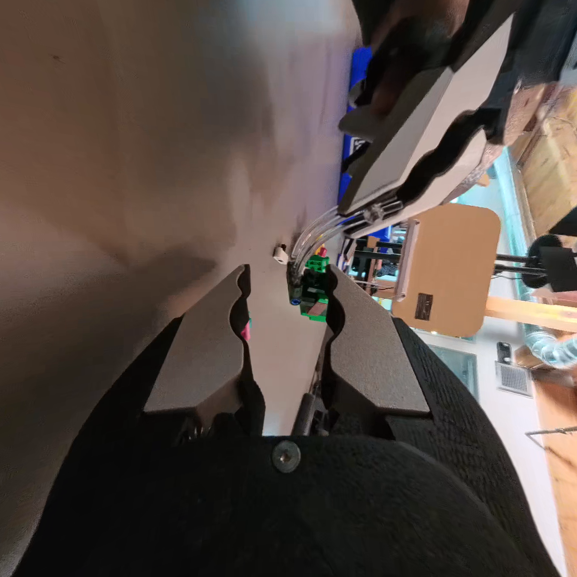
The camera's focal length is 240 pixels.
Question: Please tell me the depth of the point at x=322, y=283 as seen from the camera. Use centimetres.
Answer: 14.2 cm

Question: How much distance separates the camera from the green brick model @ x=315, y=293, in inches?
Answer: 5.7 in

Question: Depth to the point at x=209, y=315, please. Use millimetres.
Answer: 95 mm

